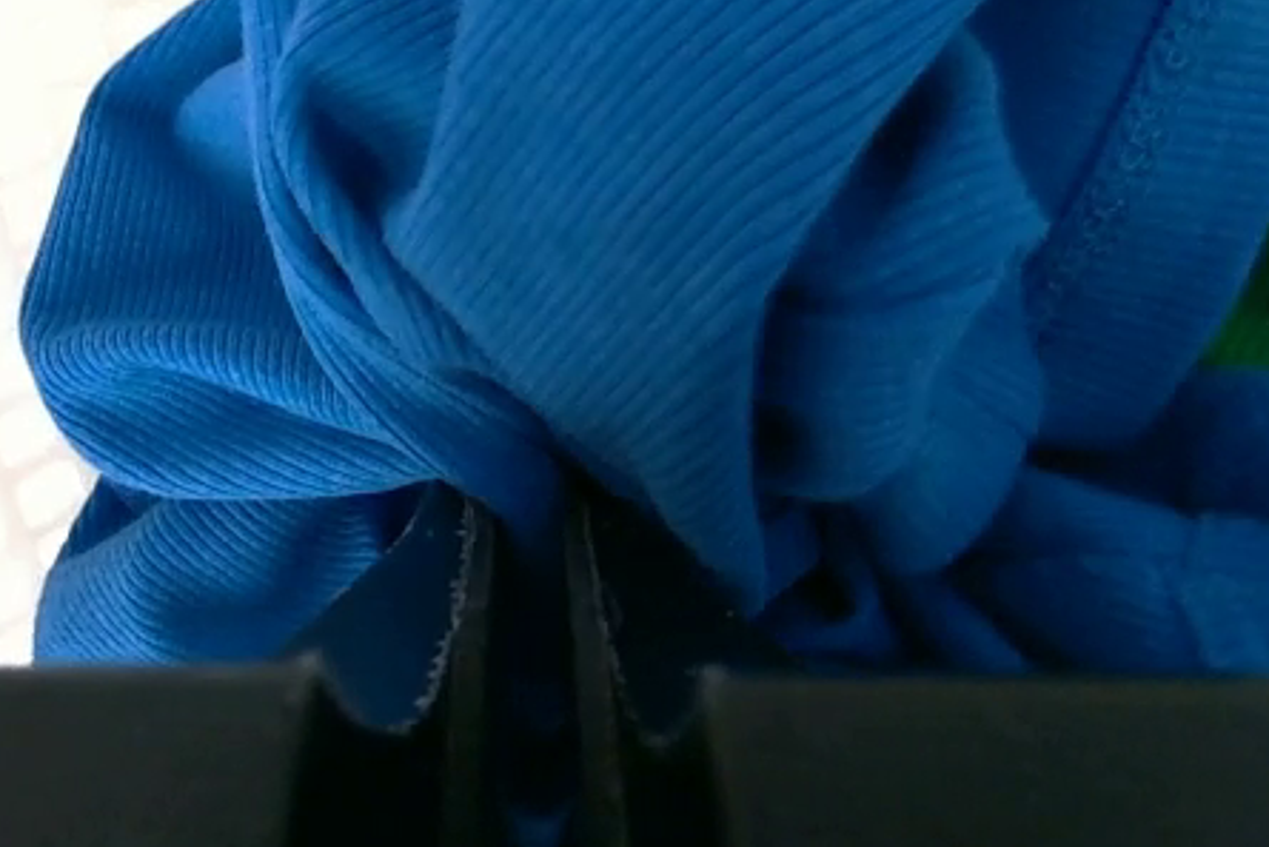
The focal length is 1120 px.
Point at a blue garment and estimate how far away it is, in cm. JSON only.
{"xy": [737, 92], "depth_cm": 8.4}
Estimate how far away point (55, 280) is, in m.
0.137
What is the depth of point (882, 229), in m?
0.091
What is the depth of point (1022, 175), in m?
0.101
